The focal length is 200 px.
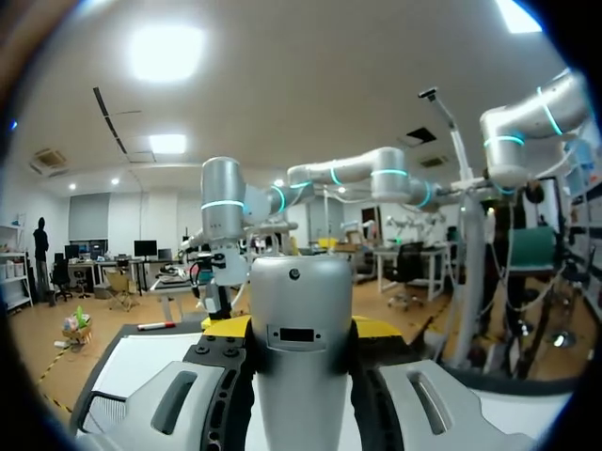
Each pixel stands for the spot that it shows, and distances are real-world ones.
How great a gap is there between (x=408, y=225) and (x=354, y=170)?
3295 millimetres

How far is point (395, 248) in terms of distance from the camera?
3.170m

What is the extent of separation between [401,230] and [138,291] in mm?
5555

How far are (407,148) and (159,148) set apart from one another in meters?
4.343

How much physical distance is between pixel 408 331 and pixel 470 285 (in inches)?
49.51

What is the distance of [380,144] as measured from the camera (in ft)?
10.023

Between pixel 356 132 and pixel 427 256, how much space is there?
2.108 m

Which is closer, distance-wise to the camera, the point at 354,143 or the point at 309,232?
the point at 354,143

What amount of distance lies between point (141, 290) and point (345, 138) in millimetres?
5186

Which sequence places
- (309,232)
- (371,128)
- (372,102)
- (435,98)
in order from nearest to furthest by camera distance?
(435,98), (372,102), (371,128), (309,232)

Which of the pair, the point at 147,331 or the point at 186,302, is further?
the point at 186,302

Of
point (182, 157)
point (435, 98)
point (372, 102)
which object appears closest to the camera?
point (435, 98)

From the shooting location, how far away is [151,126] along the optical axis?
5.958 feet

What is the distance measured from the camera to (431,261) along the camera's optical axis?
238.3cm

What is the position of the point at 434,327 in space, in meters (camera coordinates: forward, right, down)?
(1.578, 1.324, 0.980)

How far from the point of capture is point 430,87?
1453mm

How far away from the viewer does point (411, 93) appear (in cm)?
164.6

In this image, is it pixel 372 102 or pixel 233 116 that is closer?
pixel 372 102

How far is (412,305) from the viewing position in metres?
2.308

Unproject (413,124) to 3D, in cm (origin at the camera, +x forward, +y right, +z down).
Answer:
(230.3, 158.0, -159.5)

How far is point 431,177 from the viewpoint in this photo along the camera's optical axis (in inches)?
155.14

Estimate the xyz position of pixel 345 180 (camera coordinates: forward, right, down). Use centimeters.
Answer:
(70.7, 14.6, -19.1)

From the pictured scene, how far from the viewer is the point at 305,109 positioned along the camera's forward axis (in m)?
2.153
